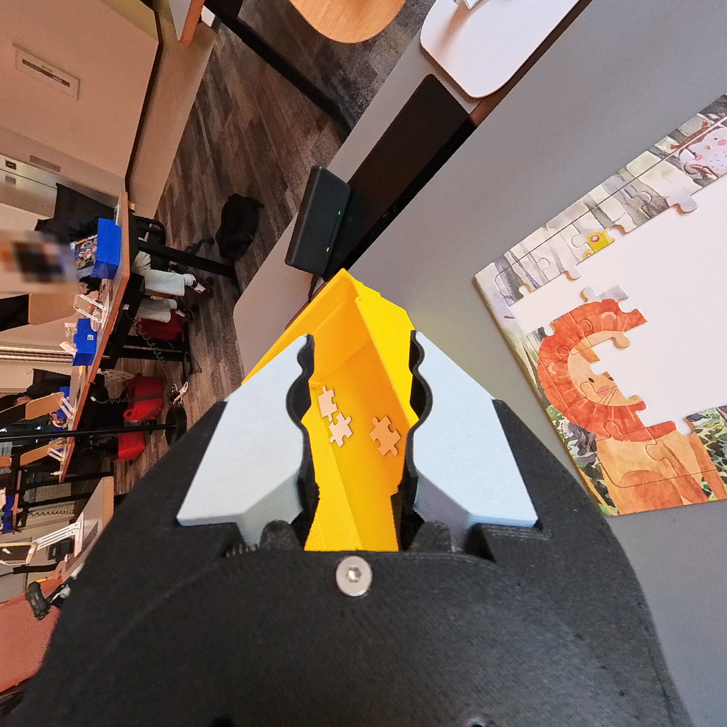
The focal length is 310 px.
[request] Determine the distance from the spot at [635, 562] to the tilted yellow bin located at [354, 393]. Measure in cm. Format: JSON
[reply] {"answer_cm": 28.3}
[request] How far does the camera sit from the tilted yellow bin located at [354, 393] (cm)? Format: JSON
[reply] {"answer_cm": 38.9}
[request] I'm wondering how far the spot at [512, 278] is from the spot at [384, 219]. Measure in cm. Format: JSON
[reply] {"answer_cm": 19.3}
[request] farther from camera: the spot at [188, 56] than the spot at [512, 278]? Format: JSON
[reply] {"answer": true}
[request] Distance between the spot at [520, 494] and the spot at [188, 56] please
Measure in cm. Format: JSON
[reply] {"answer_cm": 560.1}
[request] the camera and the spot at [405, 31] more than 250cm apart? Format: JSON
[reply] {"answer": false}
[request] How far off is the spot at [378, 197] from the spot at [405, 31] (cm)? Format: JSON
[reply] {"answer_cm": 158.9}
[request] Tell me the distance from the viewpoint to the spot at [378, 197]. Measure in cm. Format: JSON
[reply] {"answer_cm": 38.8}
